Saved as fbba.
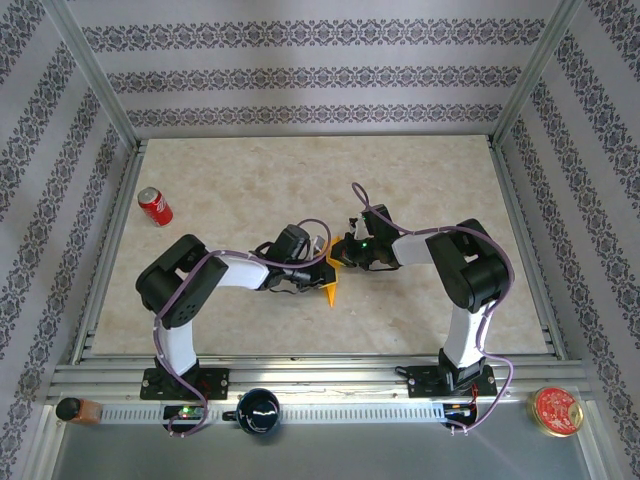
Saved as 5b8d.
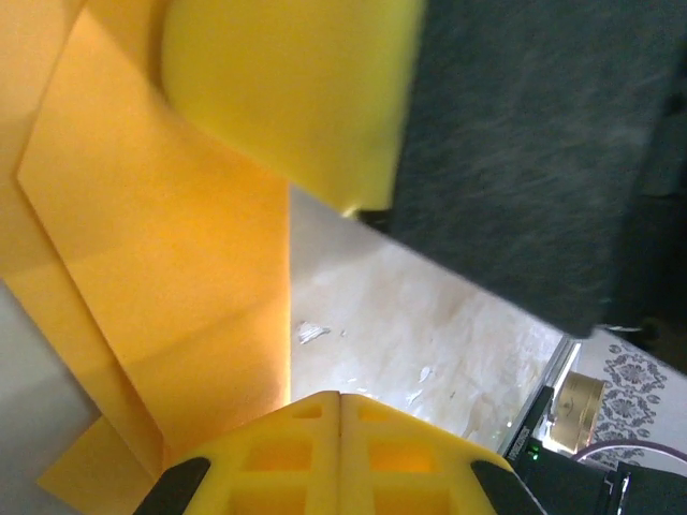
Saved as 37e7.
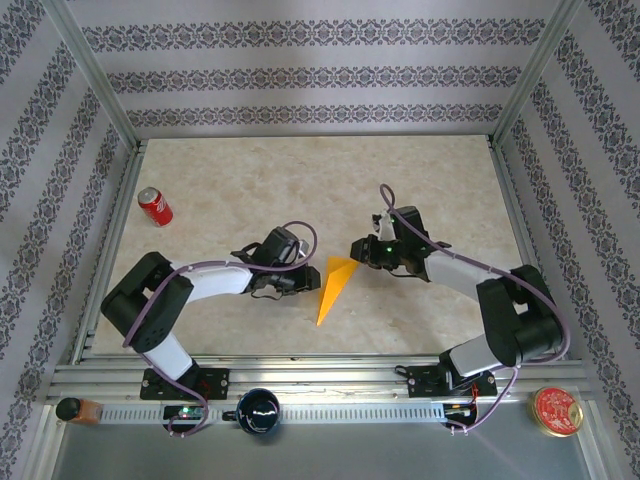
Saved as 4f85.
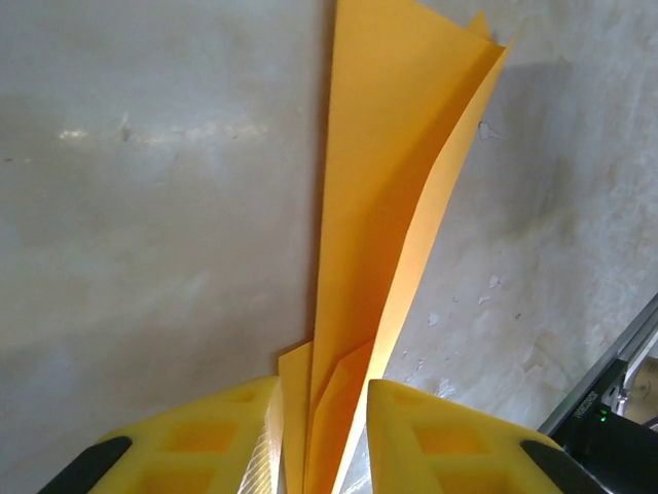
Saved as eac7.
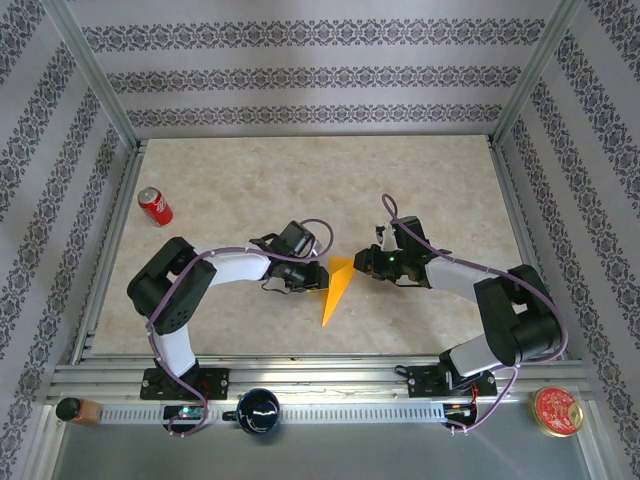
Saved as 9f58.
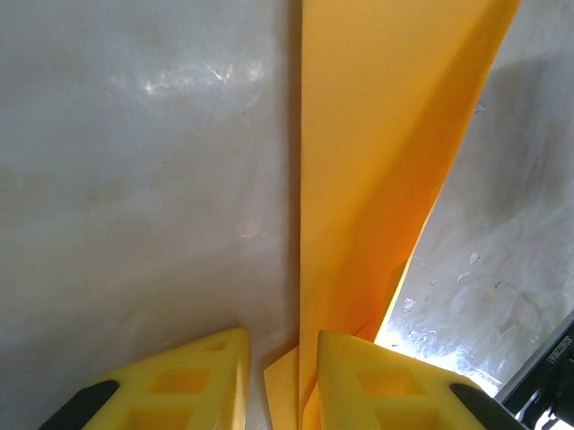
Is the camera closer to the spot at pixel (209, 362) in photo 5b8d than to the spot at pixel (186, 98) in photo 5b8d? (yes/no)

no

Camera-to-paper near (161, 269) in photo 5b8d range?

It's 7 centimetres away.

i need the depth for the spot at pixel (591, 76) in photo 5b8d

Depth: 5 centimetres.

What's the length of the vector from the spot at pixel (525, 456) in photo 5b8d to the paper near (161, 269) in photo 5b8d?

That's roughly 38 centimetres.

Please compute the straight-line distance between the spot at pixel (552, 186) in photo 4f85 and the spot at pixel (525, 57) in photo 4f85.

Around 8 centimetres, point to point.

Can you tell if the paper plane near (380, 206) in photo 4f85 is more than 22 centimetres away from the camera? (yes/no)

no

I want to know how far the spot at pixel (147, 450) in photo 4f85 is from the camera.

It's about 6 centimetres away.

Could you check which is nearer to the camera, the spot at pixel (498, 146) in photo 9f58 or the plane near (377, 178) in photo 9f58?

The plane near (377, 178) in photo 9f58.

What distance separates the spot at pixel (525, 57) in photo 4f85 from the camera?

Depth: 17 centimetres.

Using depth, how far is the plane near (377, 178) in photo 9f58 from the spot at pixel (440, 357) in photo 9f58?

They're about 12 centimetres apart.

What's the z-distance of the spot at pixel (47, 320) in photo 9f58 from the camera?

It's about 6 centimetres away.

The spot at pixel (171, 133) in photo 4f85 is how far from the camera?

Roughly 8 centimetres from the viewpoint.

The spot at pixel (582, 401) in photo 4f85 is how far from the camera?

36 centimetres from the camera.

